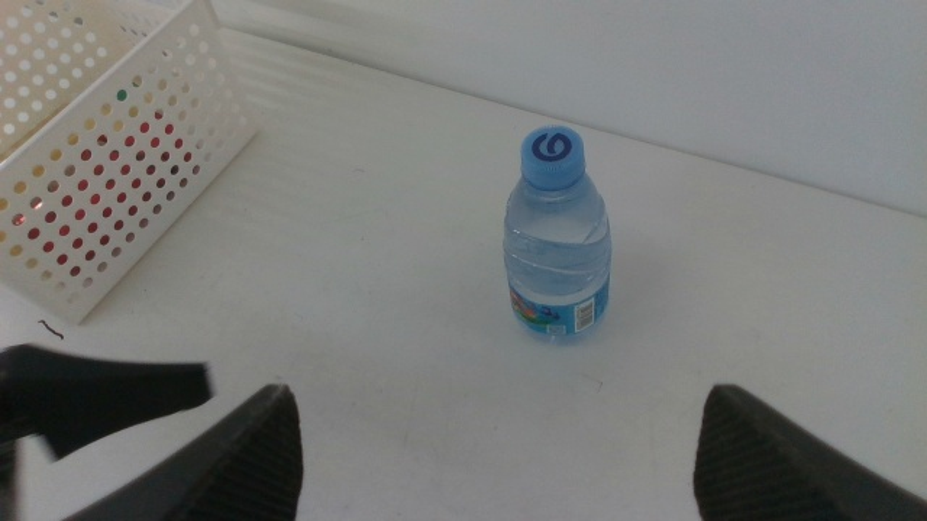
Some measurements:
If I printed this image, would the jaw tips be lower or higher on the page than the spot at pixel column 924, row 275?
Lower
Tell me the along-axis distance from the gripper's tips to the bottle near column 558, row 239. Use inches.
Approximately 9.1 inches
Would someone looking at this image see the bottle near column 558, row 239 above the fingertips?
Yes
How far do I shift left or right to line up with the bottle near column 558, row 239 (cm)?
Right by 4.4 centimeters
